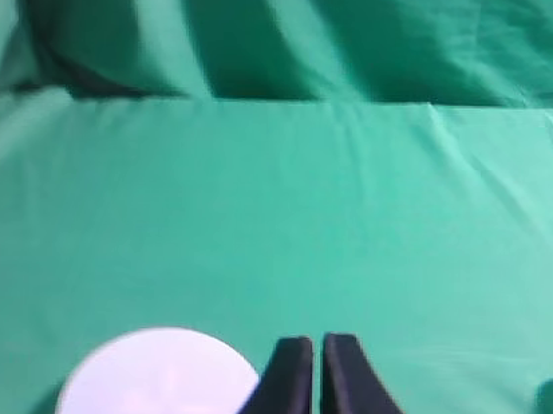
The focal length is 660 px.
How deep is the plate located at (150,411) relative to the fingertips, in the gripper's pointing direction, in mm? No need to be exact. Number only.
213

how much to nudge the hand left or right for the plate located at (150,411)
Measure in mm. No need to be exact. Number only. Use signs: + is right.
-95

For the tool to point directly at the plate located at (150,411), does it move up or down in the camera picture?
down

